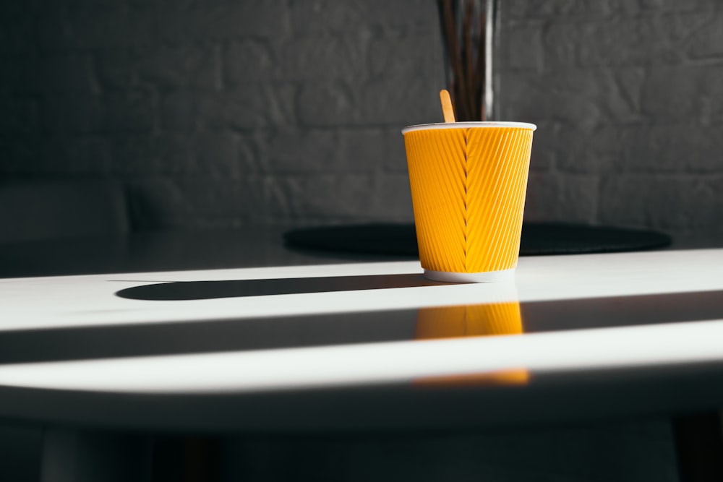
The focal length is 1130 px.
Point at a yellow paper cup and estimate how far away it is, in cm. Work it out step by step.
Location: (468, 197)
Edge pixels: (468, 281), (470, 122)
Apparent span = √((470 − 468)² + (281 − 122)²) = 159 px
Real span ≈ 9.8 cm
Depth = focal length × real span ÷ apparent span = 1130 × 9.8 ÷ 159 = 69.6 cm
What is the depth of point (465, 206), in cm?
69.1
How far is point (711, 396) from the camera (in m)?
0.48
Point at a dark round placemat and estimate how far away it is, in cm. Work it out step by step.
Location: (529, 240)
Edge pixels: (286, 237), (668, 240)
Apparent span = √((668 − 286)² + (240 − 237)²) = 382 px
Real span ≈ 33.1 cm
Depth = focal length × real span ÷ apparent span = 1130 × 33.1 ÷ 382 = 97.9 cm
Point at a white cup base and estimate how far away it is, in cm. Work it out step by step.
Location: (471, 276)
Edge pixels: (424, 276), (514, 276)
Apparent span = 514 − 424 = 90 px
Real span ≈ 5.6 cm
Depth = focal length × real span ÷ apparent span = 1130 × 5.6 ÷ 90 = 70.3 cm
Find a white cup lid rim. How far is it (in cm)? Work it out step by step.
Location: (470, 125)
Edge pixels: (402, 129), (535, 125)
Apparent span = √((535 − 402)² + (129 − 125)²) = 133 px
Real span ≈ 8.1 cm
Depth = focal length × real span ÷ apparent span = 1130 × 8.1 ÷ 133 = 68.8 cm
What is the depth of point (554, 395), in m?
0.48
